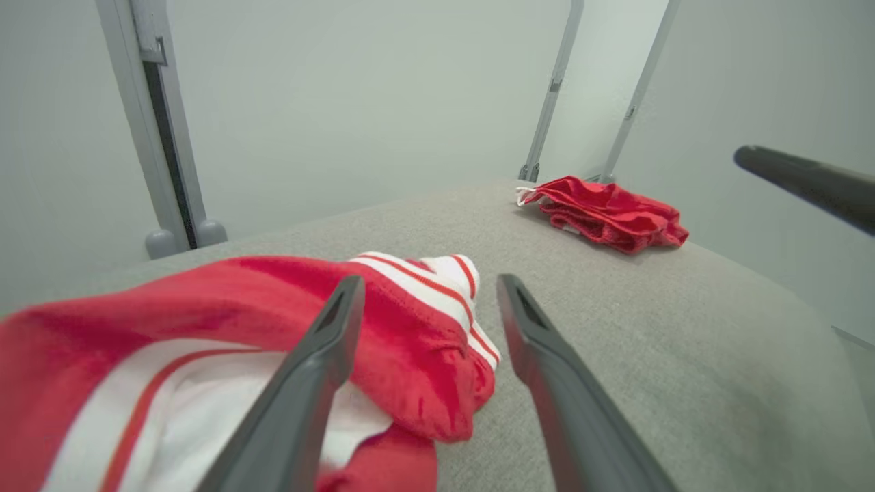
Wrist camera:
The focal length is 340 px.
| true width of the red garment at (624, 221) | 2.5 inches |
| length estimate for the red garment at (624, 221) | 7.3 inches |
